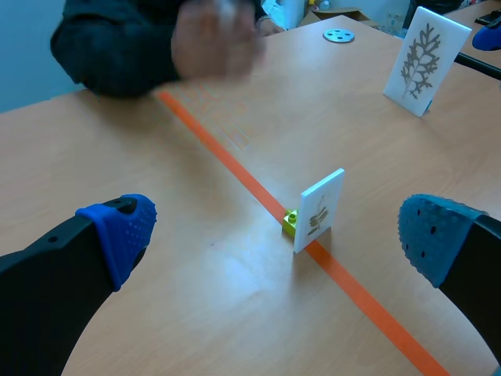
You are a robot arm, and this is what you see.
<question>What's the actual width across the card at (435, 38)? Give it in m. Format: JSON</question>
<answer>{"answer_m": 0.083}</answer>
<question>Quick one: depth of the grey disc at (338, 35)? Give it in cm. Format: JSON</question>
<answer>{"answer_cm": 68.0}</answer>
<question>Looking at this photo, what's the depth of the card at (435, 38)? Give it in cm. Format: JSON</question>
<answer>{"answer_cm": 45.5}</answer>
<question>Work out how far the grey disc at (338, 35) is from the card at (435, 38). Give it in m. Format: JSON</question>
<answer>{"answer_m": 0.268}</answer>
